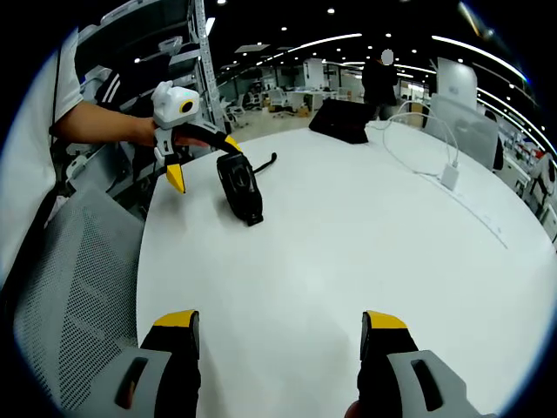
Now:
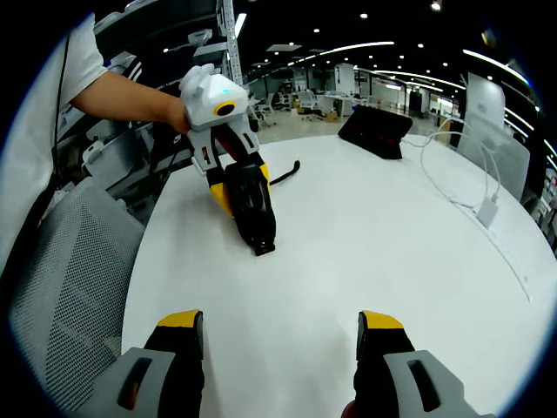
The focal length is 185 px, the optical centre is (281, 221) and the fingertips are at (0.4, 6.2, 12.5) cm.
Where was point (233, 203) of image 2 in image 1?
[225, 185]
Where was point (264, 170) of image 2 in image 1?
[247, 158]
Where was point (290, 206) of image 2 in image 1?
[271, 195]
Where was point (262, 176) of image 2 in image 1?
[248, 162]
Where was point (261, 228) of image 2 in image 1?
[250, 206]
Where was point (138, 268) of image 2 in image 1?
[142, 263]
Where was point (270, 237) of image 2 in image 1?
[258, 211]
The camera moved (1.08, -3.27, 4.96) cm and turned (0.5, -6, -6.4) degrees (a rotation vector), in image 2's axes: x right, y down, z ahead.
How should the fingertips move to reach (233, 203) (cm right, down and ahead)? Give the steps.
Same point in image 1: (225, 185)
Lens distortion: small
Without the rotation = (225, 185) rotated by (-0.5, 6, 6.4) degrees = (250, 183)
Shift in y = 183 − 203 = -20 px
Pixels from centre = 183 − 221 = -38 px
Depth = (focal length × move down − pixels from centre × move ahead) ÷ shift = (185 × (-3.27) − (-38) × 4.96) ÷ (-20) = (-604.95 − (-188.48)) ÷ (-20) = -416.47 ÷ (-20) = 20.8 cm
Right of the camera = (x − centre x) × depth ÷ focal length = (233 − 281) × 20.8 ÷ 185 = -5.4 cm
Down from the camera = (y − centre y) × depth ÷ focal length = (203 − 221) × 20.8 ÷ 185 = -2.0 cm
Offset = (right, down, depth) − fingertips = (-5.4, -2.0, 20.8) − (0.4, 6.2, 12.5) = (-5.8, -8.2, 8.3) cm
Between the fingers? no
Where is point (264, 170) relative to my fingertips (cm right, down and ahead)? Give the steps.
Same point in image 1: (247, 158)
Lens distortion: too large to triangulate
Depth by eye ≈ 25.9 cm
Right of the camera ≈ -2.5 cm
Down from the camera ≈ -7.4 cm
Offset = (right, down, depth) − fingertips = (-2.5, -7.4, 25.9) − (0.4, 6.2, 12.5) = (-2.9, -13.6, 13.4) cm
Between the fingers? no
